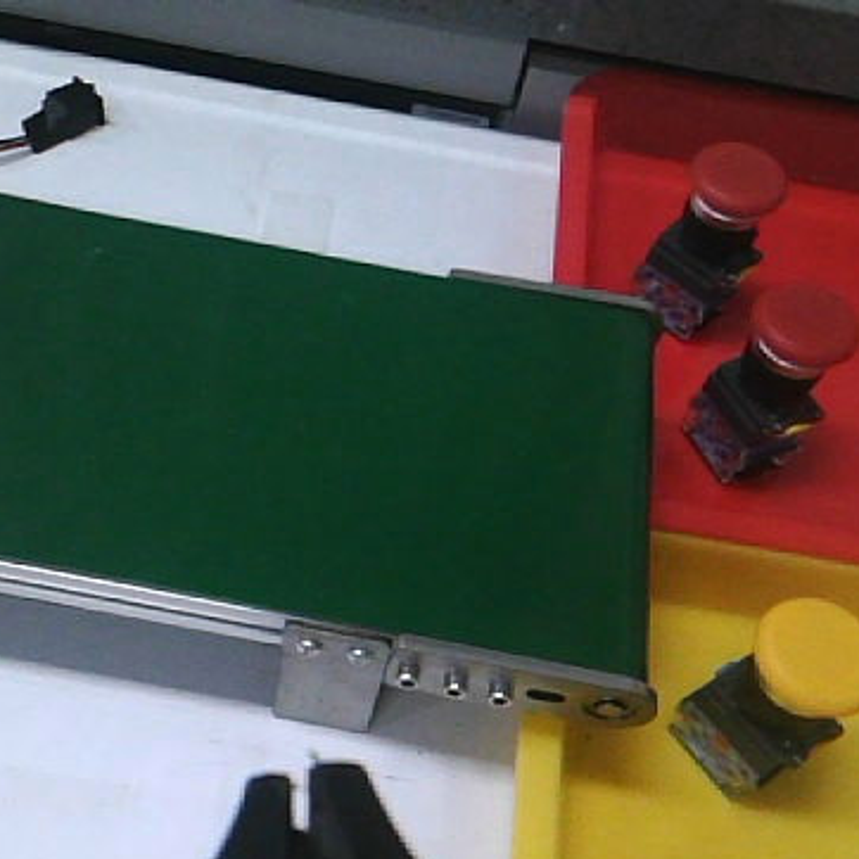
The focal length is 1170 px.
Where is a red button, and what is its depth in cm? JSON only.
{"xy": [807, 326], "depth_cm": 41.4}
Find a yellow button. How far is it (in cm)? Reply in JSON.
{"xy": [817, 653], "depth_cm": 34.8}
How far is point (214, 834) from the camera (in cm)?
38.8
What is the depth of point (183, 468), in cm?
37.7
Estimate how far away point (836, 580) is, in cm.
42.2
